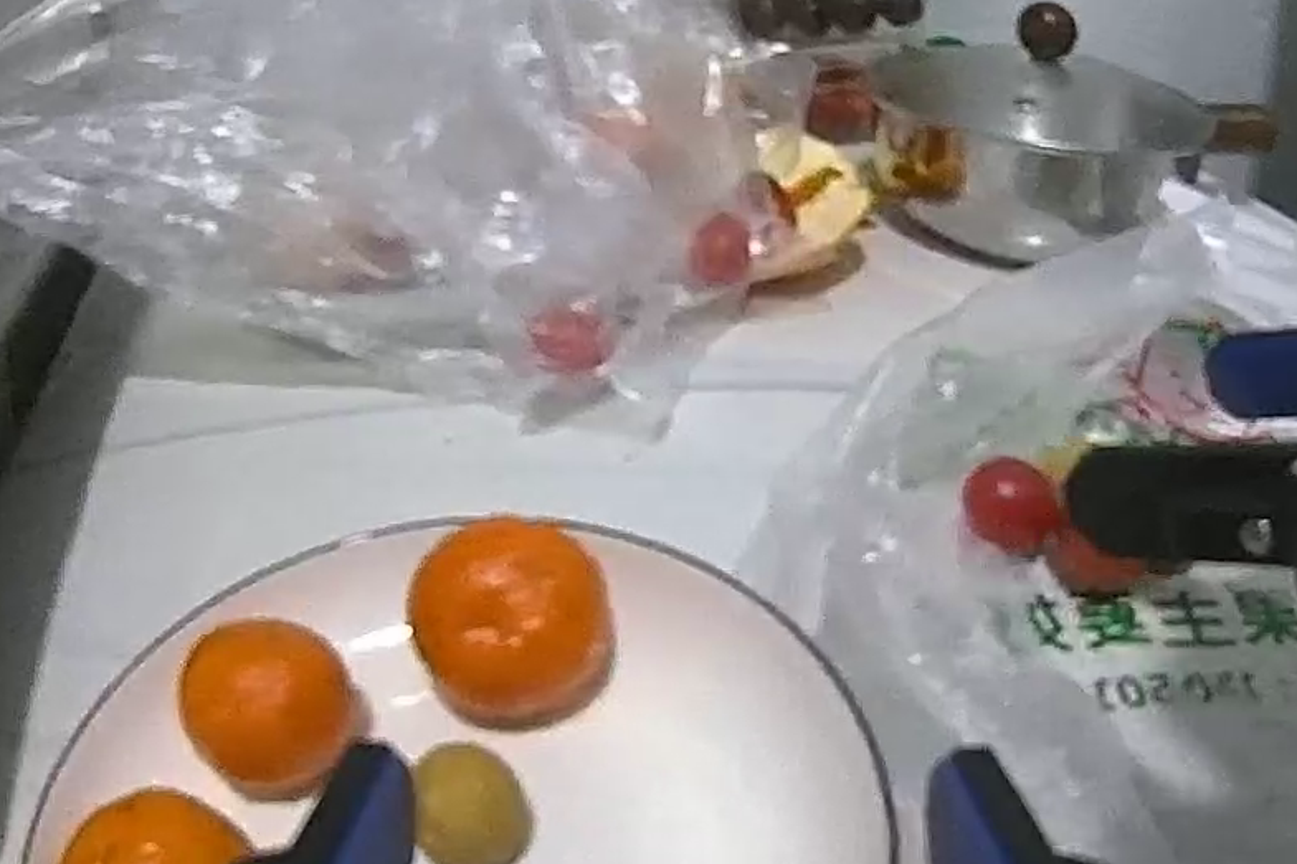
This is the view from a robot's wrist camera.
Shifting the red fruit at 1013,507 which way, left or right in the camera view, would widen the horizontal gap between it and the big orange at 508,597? right
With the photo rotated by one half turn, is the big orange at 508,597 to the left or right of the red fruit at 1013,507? right
